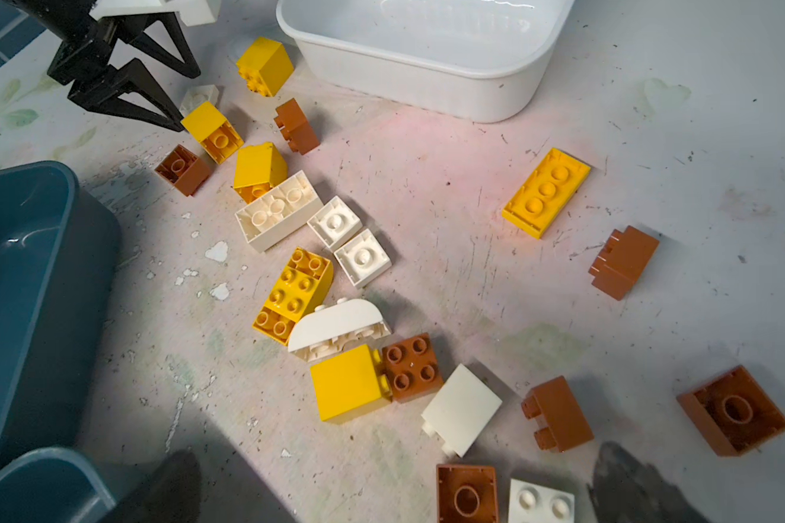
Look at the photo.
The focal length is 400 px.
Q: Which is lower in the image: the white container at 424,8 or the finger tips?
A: the finger tips
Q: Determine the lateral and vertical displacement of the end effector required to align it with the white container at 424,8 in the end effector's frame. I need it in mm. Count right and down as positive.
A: [43, -99]
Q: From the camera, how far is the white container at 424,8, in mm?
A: 417
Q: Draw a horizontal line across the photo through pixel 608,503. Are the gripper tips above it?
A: yes
